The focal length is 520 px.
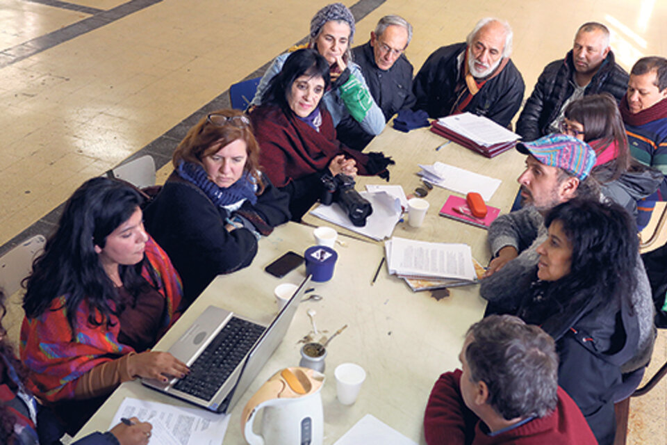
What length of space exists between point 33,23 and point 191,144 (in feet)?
18.0

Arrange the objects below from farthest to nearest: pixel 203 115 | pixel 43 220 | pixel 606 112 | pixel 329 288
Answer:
pixel 203 115
pixel 43 220
pixel 606 112
pixel 329 288

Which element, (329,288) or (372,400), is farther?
(329,288)

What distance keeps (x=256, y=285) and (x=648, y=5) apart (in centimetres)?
1107

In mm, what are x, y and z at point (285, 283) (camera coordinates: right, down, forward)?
(-184, 235, 2020)

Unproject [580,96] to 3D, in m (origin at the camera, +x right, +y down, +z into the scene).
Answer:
(1.71, -0.87, 3.63)

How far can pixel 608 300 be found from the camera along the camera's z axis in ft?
5.61

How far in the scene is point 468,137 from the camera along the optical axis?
327 cm

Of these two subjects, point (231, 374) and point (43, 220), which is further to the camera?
point (43, 220)

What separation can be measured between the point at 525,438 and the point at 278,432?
61 cm

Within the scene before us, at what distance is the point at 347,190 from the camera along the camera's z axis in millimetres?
2490

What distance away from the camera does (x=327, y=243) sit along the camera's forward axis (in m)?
2.16

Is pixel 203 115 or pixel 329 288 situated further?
pixel 203 115

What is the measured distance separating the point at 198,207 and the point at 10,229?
1925 millimetres

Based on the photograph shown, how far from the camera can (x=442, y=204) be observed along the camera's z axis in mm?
2664

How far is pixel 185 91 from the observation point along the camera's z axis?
5254 millimetres

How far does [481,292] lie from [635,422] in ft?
4.15

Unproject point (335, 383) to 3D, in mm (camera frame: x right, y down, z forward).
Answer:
(5, 500, 1625)

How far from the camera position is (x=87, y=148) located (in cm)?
423

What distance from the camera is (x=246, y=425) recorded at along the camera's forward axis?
127 centimetres

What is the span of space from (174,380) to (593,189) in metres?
1.95

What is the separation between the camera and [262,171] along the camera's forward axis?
8.63 ft

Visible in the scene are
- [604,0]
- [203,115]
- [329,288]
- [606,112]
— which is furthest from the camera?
[604,0]
